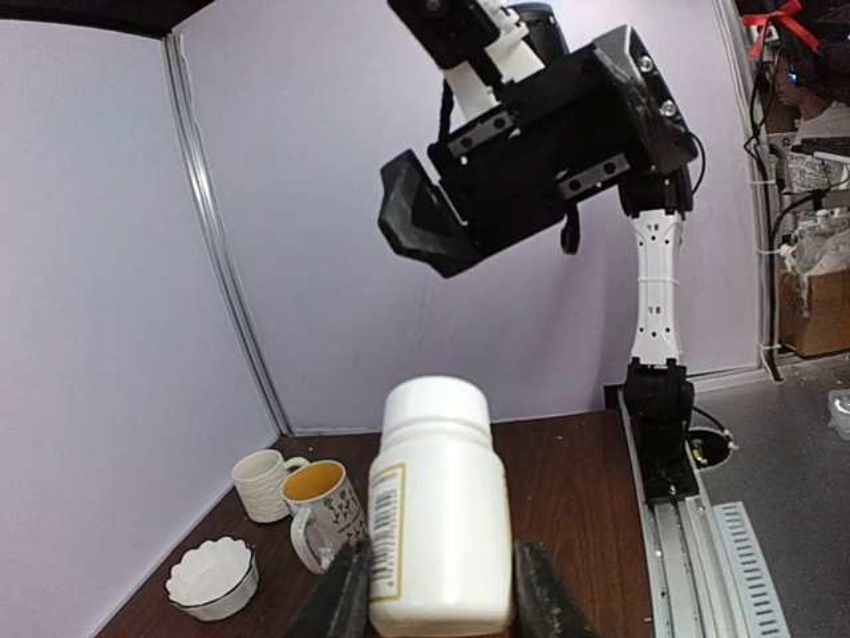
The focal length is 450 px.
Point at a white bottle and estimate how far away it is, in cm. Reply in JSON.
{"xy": [438, 488], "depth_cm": 8.9}
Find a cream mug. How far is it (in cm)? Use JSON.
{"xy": [328, 519], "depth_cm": 48.7}
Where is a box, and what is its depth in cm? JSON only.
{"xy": [813, 332], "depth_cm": 61.1}
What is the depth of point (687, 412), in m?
0.49
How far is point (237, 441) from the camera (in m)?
0.85
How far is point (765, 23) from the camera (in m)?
0.34
